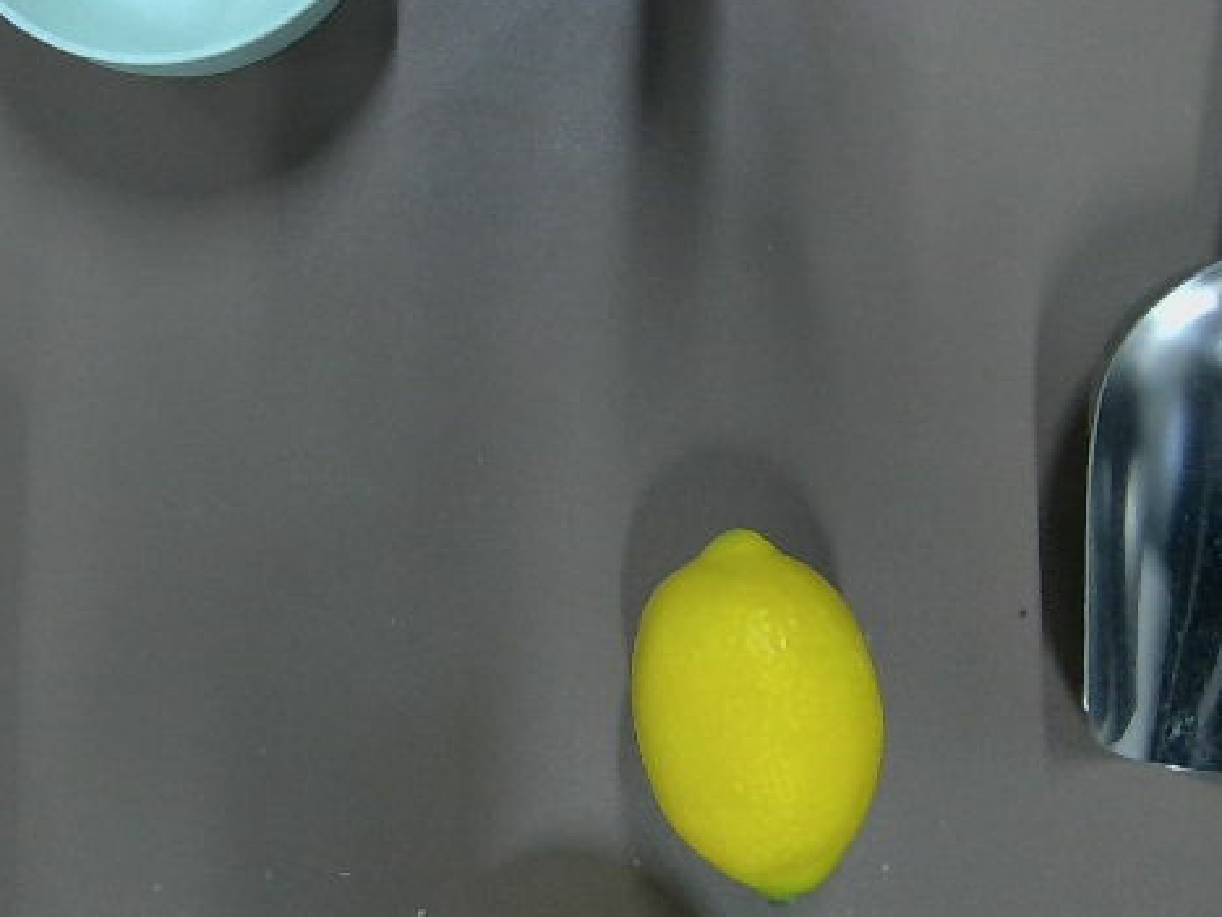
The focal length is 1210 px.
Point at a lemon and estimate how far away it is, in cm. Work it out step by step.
Pixel: (755, 698)
Edge pixels: (678, 832), (834, 591)
Size in the image = sqrt((834 - 678)^2 + (832 - 591)^2) = 287 px
Physical size: about 7.4 cm
Distance = focal length * physical size / size in the image = 1210 * 7.4 / 287 = 31.2 cm
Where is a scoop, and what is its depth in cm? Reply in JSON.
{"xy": [1197, 521], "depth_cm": 34.4}
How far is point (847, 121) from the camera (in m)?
0.379
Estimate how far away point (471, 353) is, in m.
0.374
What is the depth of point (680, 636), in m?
0.309
